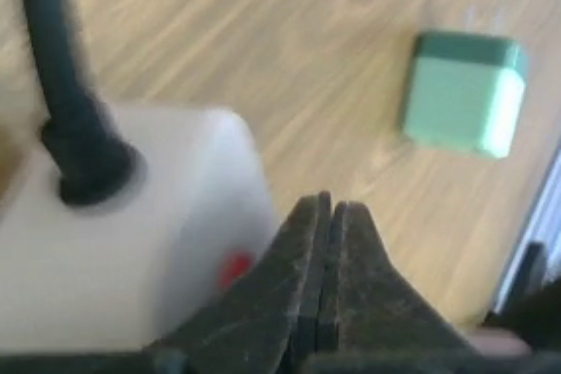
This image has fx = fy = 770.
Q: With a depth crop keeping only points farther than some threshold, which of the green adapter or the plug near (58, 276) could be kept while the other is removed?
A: the green adapter
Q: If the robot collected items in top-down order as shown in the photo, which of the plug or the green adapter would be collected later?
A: the plug
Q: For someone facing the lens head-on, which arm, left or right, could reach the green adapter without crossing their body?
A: left
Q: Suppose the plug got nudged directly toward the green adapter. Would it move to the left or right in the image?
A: right
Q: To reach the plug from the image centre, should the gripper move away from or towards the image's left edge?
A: towards
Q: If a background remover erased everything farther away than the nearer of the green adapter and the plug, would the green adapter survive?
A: no
